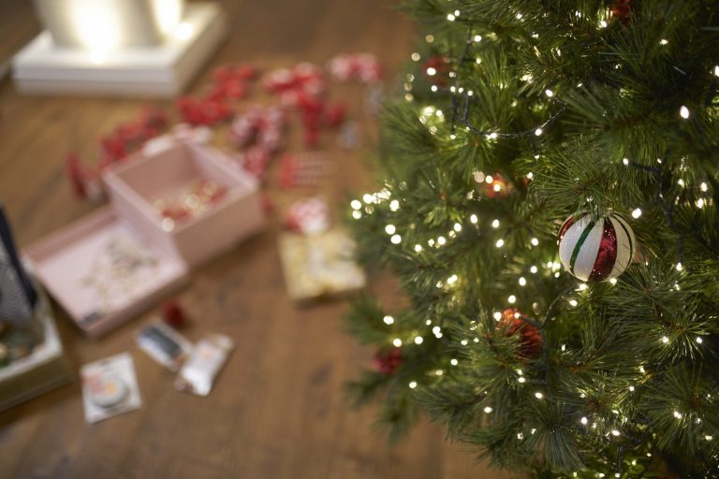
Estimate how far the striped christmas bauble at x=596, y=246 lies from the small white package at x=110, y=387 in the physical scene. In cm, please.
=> 81.8 centimetres
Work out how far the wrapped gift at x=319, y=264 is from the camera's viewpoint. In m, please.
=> 1.693 metres
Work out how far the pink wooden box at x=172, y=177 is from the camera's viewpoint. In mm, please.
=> 1849 millimetres
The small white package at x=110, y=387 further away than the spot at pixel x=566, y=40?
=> yes
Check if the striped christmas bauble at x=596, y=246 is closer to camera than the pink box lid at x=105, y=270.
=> yes
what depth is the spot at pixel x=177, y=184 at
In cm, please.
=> 185.4 centimetres
